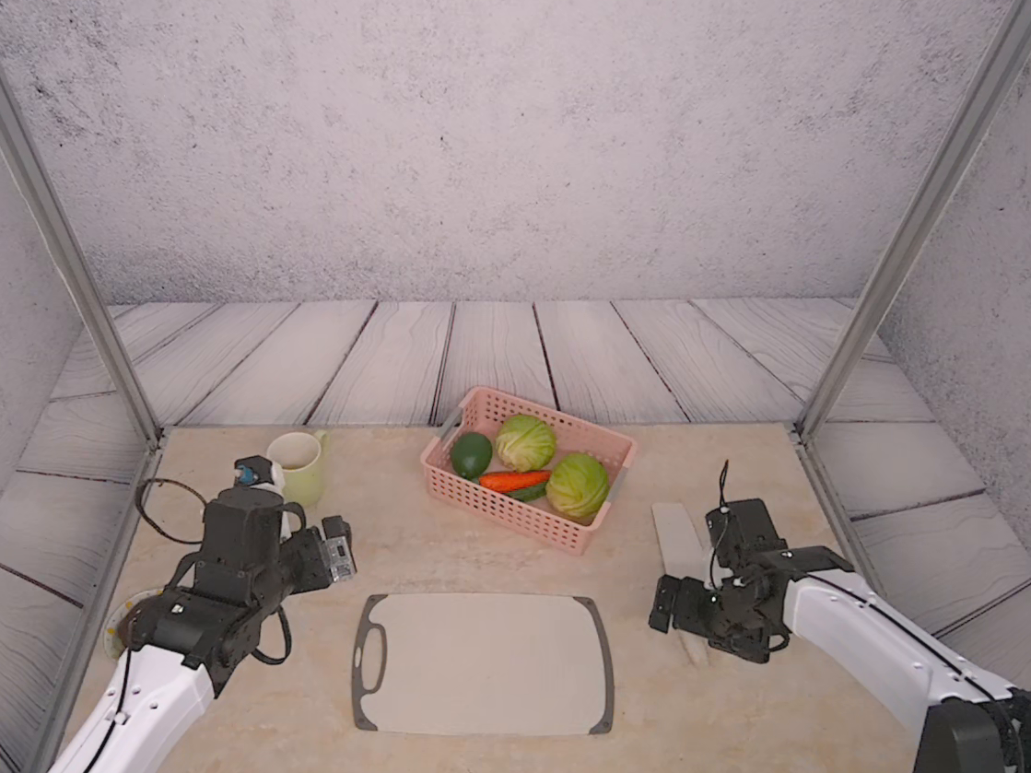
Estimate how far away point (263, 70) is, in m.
0.837
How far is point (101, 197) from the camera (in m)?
0.952
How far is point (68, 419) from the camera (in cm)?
103.0
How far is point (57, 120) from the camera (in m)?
0.876
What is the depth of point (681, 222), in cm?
98.4
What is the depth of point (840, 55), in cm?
82.6
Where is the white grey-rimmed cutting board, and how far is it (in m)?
(533, 663), 0.947 m
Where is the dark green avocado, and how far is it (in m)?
(470, 456), 1.149 m
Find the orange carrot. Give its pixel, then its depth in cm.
(498, 483), 112.8 cm
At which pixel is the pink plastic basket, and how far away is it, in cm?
(479, 411), 121.6 cm
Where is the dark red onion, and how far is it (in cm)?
(126, 626), 91.9 cm
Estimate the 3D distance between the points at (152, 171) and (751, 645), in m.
0.964
